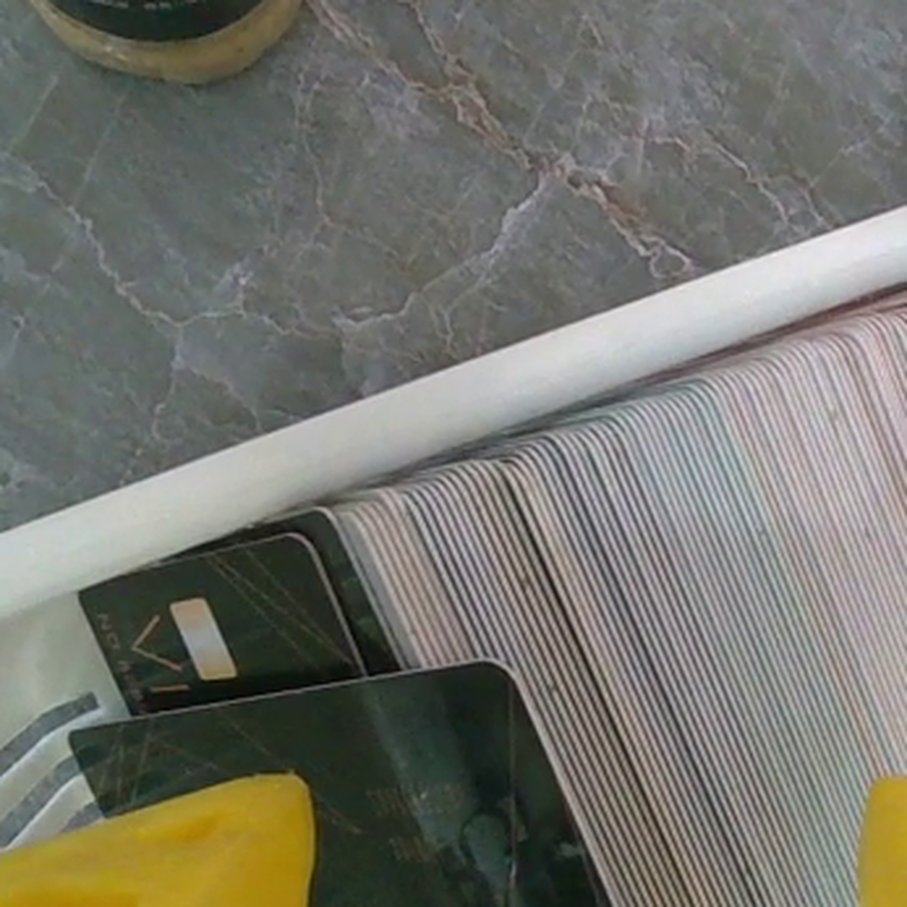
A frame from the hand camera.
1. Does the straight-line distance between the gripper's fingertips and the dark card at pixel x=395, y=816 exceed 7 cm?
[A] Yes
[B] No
[B] No
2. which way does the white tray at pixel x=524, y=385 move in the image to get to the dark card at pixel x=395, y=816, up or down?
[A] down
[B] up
[A] down
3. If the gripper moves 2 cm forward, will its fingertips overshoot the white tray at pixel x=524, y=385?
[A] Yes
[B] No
[B] No
